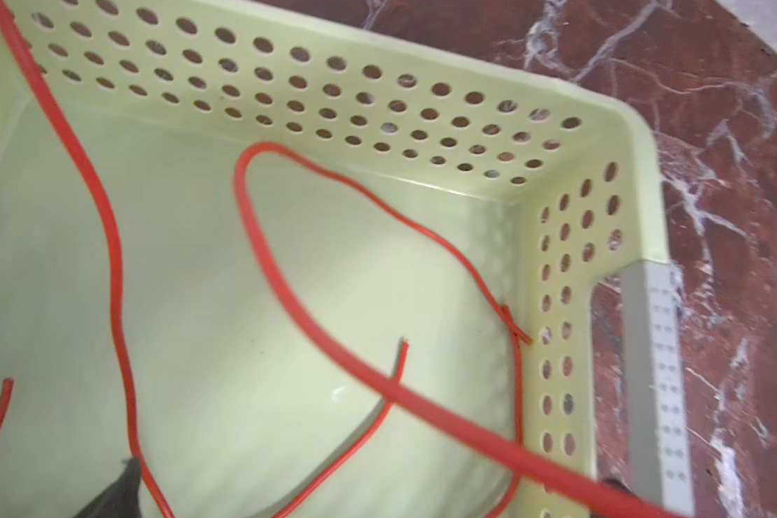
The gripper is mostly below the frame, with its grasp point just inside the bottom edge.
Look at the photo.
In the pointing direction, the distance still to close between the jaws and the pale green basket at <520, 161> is 16.1 centimetres.
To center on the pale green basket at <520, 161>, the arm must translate right.
